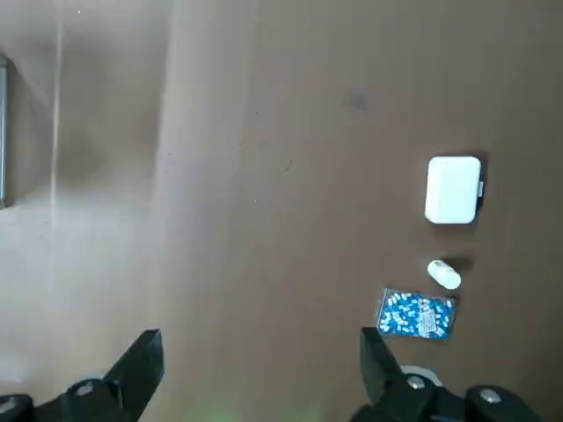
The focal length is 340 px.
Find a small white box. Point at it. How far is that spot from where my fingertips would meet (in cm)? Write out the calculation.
Where the fingertips would meet: pixel (264, 331), depth ≈ 15.6 cm
Small white box: pixel (454, 186), depth ≈ 53.6 cm
Ahead = object depth − fingertip depth = 53.6 − 15.6 = 38.0 cm
Right of the fingertips ≈ 28.0 cm
Down from the fingertips ≈ -9.5 cm
Distance = √(ahead² + right² + down²) = √(38.0² + 28.0² + (-9.5)²) = 48.1 cm
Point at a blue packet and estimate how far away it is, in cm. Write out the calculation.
Position in the image: (407, 314)
Edges: (379, 311), (453, 321)
Span in the image = √((453 − 379)² + (321 − 311)²) = 75 px
Real span ≈ 13.9 cm
Distance = focal length × real span / span in the image = 340 × 13.9 / 75 = 63.0 cm
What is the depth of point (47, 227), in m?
0.572
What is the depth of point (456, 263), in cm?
60.1
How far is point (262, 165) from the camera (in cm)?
55.7
